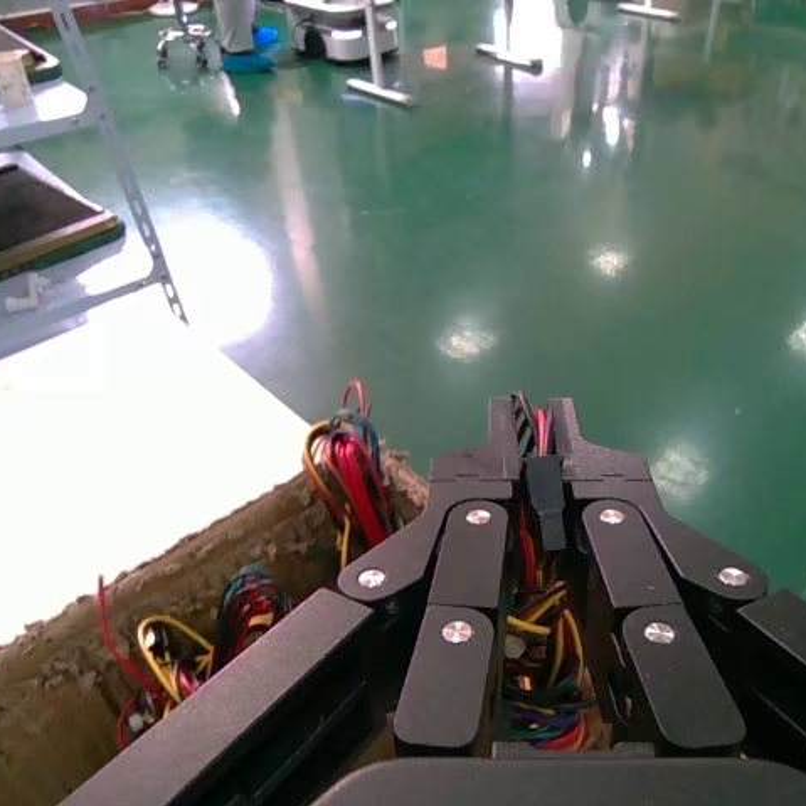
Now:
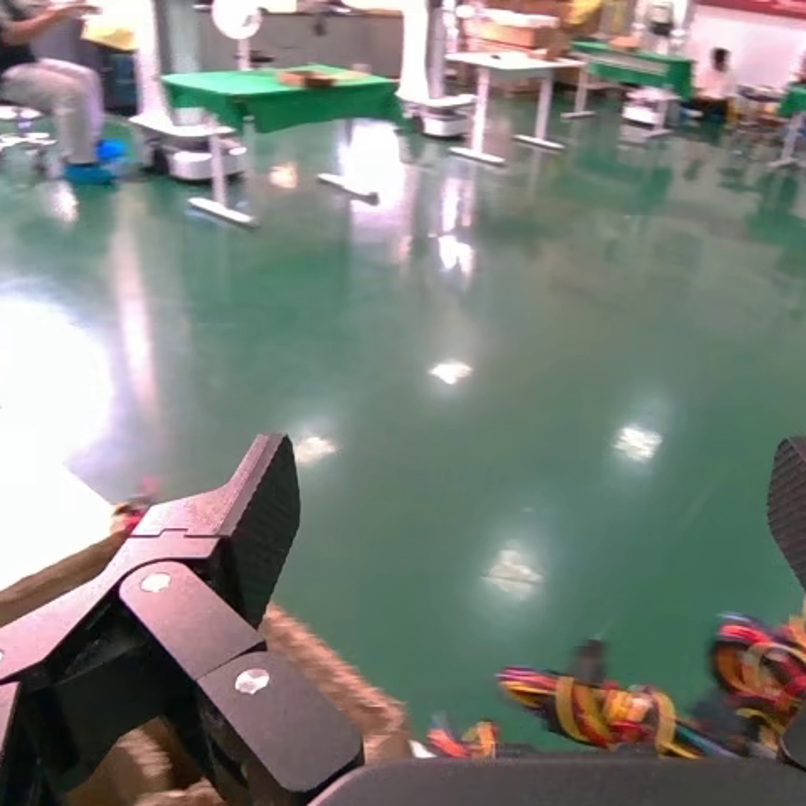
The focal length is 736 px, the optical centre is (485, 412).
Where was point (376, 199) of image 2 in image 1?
[538, 67]
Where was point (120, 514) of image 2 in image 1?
[336, 437]
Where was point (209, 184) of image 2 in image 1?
[365, 64]
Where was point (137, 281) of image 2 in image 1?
[297, 170]
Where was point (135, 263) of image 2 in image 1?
[295, 151]
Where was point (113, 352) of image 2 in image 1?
[279, 244]
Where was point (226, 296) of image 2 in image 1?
[386, 183]
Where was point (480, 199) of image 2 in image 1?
[648, 63]
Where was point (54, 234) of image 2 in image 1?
[218, 127]
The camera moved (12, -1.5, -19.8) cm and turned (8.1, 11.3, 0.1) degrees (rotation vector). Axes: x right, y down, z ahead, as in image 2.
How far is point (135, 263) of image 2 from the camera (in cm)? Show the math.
In image 1: (295, 151)
Lens distortion: small
With the camera's turn undone = (295, 151) rotated by (-8.1, -11.3, -0.1) degrees = (141, 250)
Parallax in y = 250 - 263 = -13 px
Pixels from centre = 250 - 412 = -162 px
Depth = (focal length * move down - pixels from centre * move ahead) / parallax = (736 * (-1.5) - (-162) * (-19.8)) / (-13) = (-1104 - 3207.6) / (-13) = -4311.6 / (-13) = 331.7 cm
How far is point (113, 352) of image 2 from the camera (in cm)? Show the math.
In image 1: (279, 244)
Lens distortion: small
With the camera's turn undone = (279, 244) rotated by (-8.1, -11.3, -0.1) degrees = (118, 343)
Parallax in y = 343 - 352 = -9 px, too small to triangulate
Estimated depth ~ 265.9 cm
